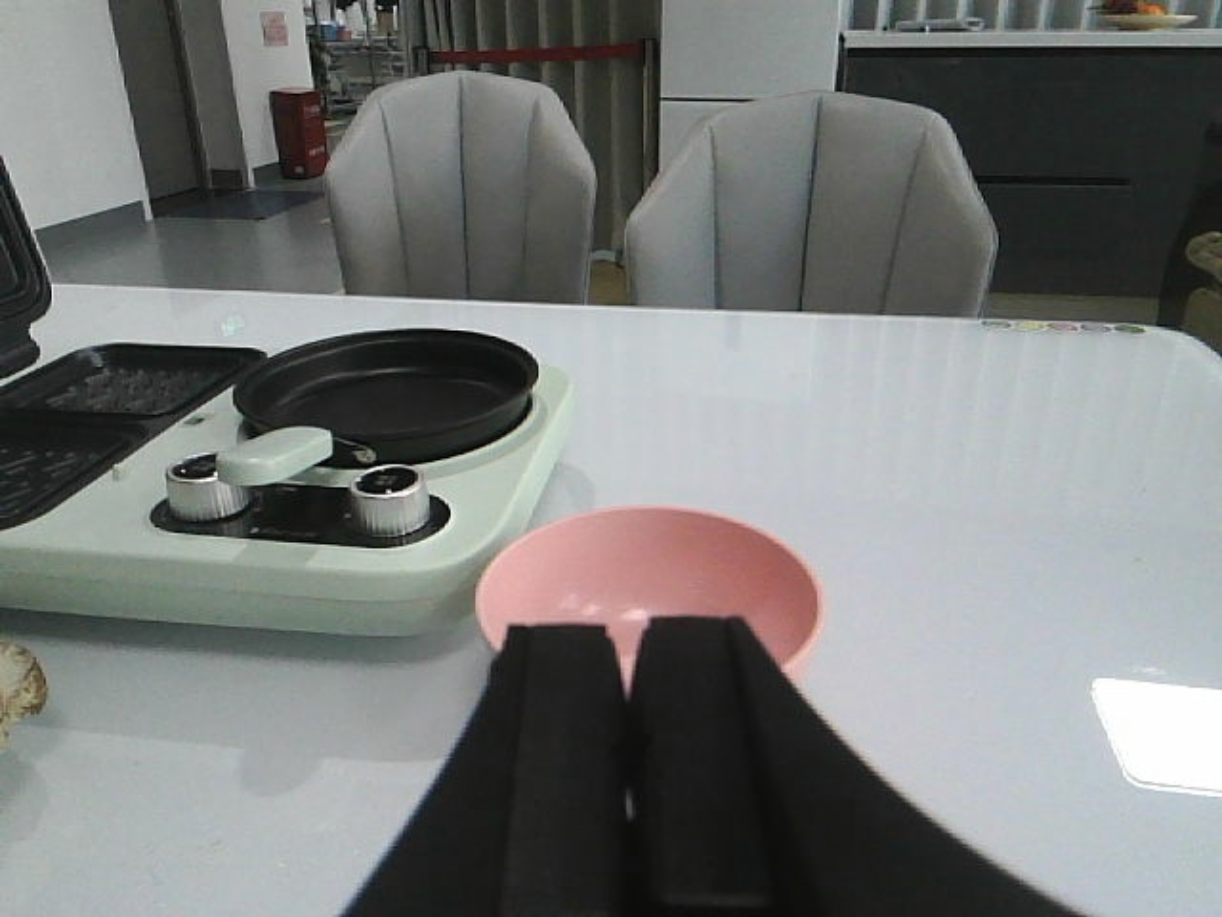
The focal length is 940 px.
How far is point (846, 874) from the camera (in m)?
0.068
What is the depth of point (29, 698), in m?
0.345
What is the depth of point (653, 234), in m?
1.276
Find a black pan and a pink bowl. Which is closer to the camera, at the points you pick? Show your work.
Black pan: pixel (405, 396), depth: about 55.6 cm
Pink bowl: pixel (617, 568), depth: about 41.4 cm
Depths: 41.4 < 55.6
Closer: pink bowl
